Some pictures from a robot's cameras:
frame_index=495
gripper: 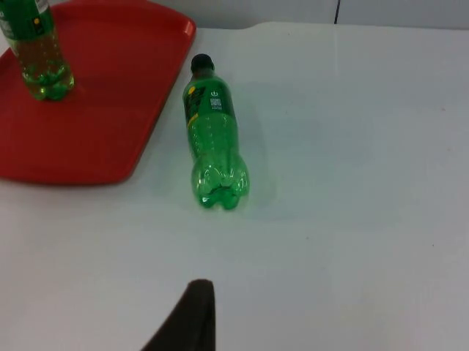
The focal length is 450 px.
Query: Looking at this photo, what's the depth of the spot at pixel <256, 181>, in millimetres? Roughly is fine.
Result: 514
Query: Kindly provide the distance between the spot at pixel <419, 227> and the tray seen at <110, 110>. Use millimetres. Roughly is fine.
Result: 402
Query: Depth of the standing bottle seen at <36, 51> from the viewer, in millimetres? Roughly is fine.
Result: 547
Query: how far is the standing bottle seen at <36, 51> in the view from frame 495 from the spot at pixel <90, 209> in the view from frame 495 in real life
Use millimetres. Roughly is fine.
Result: 213
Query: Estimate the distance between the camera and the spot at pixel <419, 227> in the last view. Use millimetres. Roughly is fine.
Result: 470
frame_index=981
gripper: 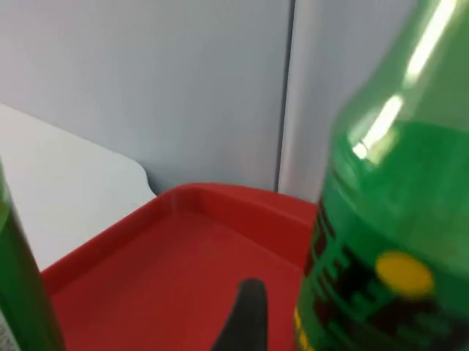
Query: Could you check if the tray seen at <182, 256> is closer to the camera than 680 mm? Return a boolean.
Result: true
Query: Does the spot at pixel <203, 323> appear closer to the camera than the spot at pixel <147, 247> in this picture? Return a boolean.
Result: true
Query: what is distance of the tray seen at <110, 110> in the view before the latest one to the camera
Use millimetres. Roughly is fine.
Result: 592
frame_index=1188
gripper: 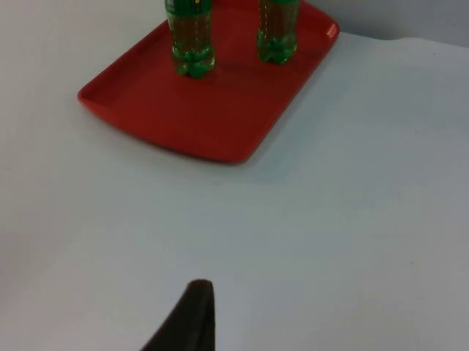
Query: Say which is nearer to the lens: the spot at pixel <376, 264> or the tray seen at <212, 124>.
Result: spot at pixel <376, 264>
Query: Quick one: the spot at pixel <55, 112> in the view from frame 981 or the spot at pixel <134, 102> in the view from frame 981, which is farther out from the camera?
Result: spot at pixel <55, 112> in the view from frame 981
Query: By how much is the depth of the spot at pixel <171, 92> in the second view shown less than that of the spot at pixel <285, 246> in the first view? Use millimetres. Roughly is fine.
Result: 139
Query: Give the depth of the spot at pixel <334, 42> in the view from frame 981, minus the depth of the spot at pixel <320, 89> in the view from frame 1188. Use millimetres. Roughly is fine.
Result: -395
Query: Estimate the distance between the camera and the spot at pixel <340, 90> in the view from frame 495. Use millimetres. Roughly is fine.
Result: 618
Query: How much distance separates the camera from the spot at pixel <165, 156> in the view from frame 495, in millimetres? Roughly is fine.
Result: 541
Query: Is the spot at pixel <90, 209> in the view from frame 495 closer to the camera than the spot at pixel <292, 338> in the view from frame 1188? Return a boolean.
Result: false
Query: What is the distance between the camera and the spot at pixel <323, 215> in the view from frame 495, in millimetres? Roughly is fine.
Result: 481
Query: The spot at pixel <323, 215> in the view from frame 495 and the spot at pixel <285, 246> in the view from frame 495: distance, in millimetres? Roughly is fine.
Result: 59
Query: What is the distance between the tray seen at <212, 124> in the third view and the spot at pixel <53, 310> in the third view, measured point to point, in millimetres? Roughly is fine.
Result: 290
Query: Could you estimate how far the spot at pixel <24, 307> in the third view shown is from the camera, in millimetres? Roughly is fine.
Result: 421
